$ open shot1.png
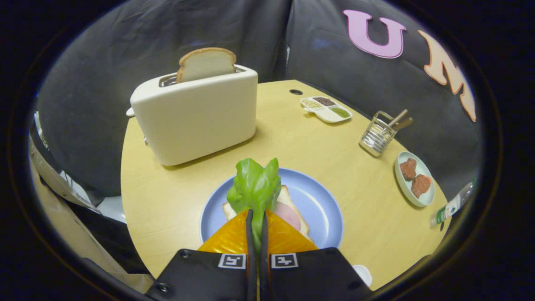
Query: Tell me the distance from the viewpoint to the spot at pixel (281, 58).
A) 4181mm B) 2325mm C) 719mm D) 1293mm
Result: C) 719mm
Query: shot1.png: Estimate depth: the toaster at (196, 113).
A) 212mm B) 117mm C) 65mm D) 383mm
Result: A) 212mm
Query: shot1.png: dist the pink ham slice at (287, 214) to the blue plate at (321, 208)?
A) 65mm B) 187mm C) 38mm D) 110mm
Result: A) 65mm
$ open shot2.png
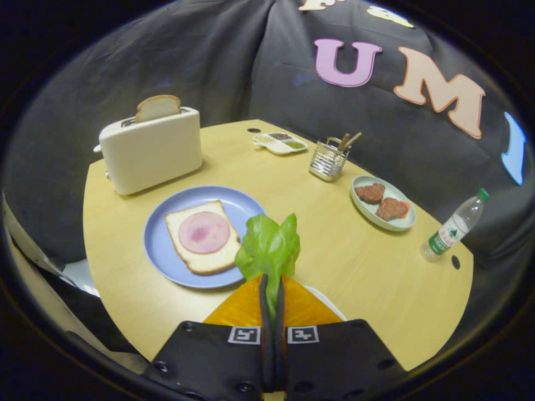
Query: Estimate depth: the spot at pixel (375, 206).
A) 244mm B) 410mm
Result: B) 410mm
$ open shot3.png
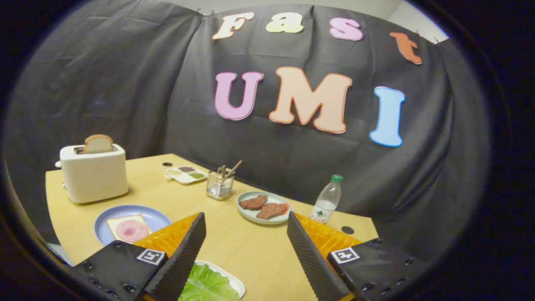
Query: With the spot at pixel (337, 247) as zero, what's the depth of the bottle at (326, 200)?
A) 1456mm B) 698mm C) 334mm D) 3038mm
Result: C) 334mm
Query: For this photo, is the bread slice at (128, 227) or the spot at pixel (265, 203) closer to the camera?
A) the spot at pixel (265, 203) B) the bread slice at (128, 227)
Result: B) the bread slice at (128, 227)
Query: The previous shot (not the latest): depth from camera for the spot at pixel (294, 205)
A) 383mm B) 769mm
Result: A) 383mm
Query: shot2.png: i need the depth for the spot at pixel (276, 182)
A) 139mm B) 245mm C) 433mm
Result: C) 433mm
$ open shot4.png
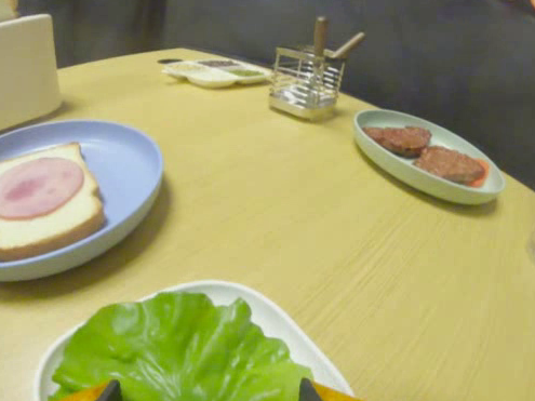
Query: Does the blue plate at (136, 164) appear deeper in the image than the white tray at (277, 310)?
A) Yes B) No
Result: A) Yes
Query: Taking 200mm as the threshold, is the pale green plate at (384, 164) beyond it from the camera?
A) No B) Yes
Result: B) Yes
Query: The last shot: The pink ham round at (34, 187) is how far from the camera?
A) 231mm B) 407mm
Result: A) 231mm
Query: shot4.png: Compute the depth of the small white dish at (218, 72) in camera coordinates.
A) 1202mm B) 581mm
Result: B) 581mm
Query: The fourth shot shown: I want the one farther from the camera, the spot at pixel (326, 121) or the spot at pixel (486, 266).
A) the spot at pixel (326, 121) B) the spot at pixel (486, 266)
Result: A) the spot at pixel (326, 121)
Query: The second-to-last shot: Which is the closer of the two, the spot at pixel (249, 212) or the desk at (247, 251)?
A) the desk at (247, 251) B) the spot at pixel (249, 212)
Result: A) the desk at (247, 251)
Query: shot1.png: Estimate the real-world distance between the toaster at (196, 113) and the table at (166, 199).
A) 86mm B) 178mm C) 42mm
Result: B) 178mm
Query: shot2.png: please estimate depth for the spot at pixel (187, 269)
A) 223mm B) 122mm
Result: A) 223mm
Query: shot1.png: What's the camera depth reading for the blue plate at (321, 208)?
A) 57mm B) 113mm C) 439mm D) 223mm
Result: D) 223mm
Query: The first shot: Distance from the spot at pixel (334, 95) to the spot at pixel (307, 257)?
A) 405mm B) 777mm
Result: B) 777mm
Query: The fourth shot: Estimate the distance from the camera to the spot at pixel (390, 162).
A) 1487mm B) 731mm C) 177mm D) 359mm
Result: D) 359mm
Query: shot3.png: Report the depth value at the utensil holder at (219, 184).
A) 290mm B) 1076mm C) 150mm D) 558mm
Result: D) 558mm
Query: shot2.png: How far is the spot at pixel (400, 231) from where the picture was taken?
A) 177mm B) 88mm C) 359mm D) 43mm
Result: C) 359mm
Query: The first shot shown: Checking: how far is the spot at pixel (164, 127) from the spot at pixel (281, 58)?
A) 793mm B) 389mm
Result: A) 793mm
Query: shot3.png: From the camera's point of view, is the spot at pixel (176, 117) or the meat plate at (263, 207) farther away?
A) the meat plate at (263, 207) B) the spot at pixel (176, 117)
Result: B) the spot at pixel (176, 117)
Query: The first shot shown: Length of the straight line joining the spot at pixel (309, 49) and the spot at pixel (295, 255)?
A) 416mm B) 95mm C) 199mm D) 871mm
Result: D) 871mm
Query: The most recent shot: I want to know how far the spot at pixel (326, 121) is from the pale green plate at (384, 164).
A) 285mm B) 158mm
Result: B) 158mm
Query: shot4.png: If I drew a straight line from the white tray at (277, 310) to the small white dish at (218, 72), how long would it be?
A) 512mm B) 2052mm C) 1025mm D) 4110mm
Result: A) 512mm
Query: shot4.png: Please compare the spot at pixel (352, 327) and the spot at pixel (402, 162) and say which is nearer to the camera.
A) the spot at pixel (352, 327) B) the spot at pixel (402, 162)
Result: A) the spot at pixel (352, 327)
